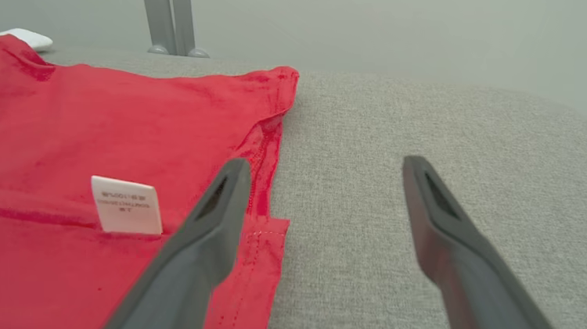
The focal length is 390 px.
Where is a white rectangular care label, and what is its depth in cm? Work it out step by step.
Position in the image: (125, 198)
Edge pixels: (96, 203), (158, 207)
Apparent size = √((158 − 96)² + (207 − 203)²) = 62 px
Real size ≈ 2.7 cm
Distance = focal length × real size / apparent size = 390 × 2.7 / 62 = 17.0 cm
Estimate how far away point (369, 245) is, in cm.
20.8
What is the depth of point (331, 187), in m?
0.240
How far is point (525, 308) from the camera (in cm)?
6.4
